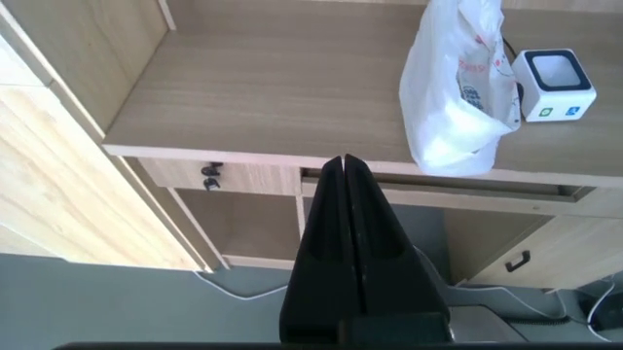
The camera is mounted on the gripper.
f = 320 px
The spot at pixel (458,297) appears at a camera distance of 1.102 metres.
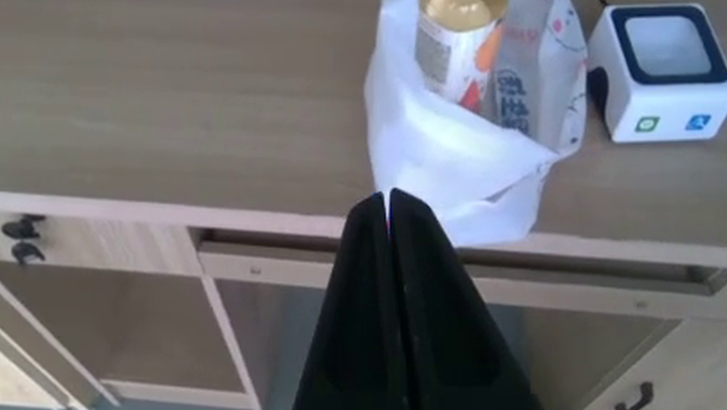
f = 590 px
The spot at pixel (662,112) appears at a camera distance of 0.527 metres.
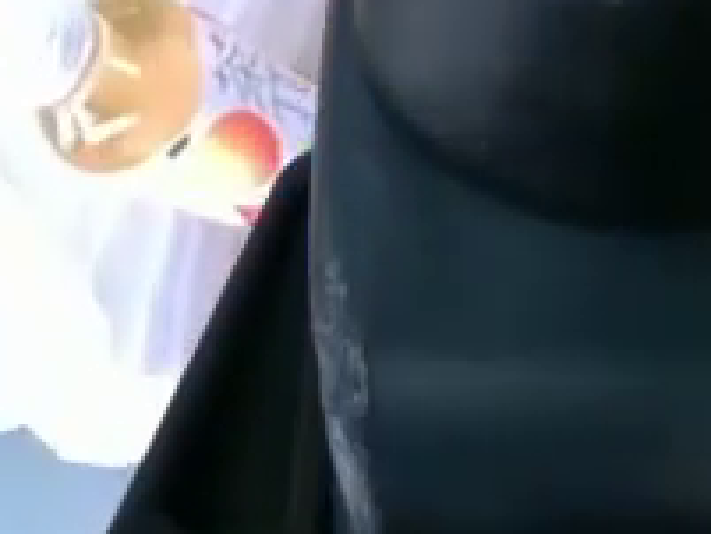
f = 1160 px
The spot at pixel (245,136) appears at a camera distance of 0.417 metres.
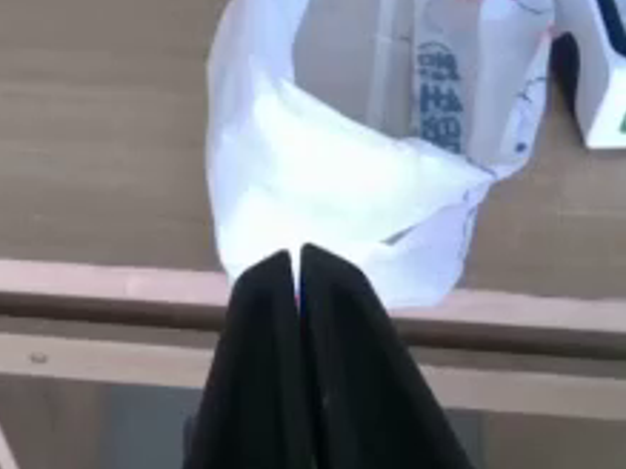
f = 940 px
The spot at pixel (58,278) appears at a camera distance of 0.497 metres.
